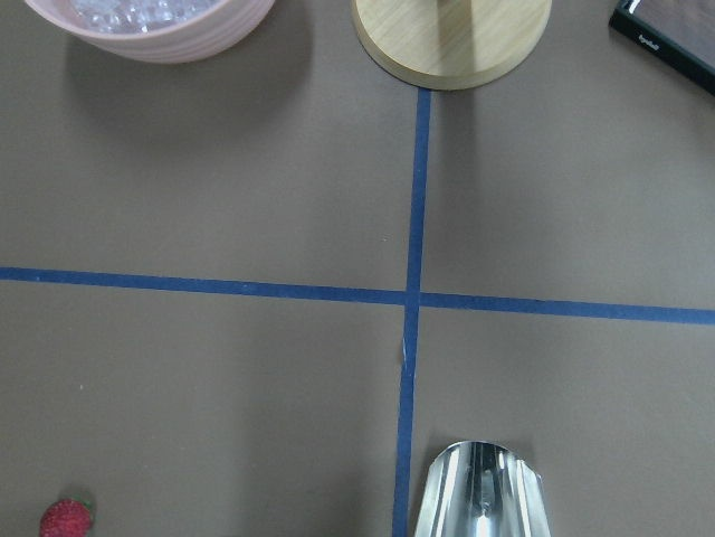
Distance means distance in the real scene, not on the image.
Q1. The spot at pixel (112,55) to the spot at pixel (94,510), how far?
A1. 35.0 cm

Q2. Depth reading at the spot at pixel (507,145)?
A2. 37.7 cm

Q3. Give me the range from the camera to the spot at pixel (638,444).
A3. 34.3 cm

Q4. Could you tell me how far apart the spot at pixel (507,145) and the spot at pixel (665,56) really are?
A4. 12.9 cm

